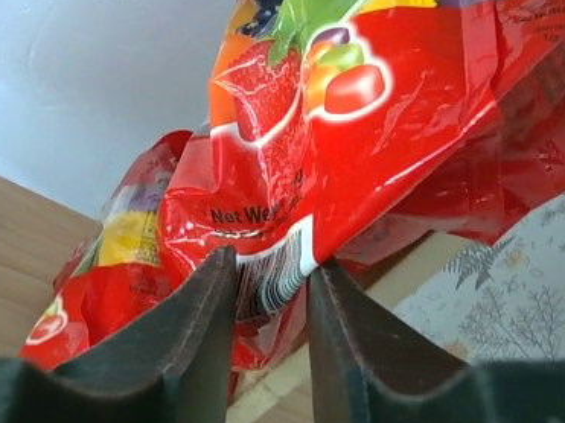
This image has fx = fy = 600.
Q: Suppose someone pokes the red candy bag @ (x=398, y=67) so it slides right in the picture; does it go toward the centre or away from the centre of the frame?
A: away from the centre
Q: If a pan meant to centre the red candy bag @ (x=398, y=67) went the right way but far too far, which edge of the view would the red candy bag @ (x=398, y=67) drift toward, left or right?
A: left
